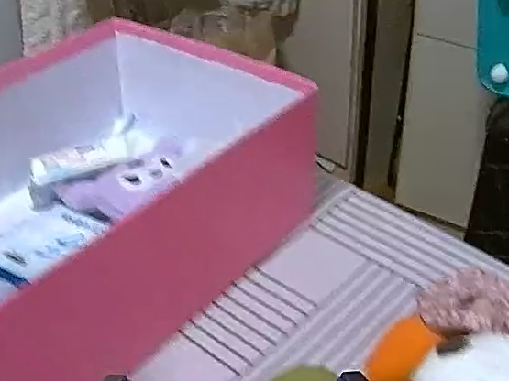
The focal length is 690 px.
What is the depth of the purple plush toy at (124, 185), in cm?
50.7
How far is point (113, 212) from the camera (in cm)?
47.6
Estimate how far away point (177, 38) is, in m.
0.505
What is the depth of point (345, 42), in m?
1.385
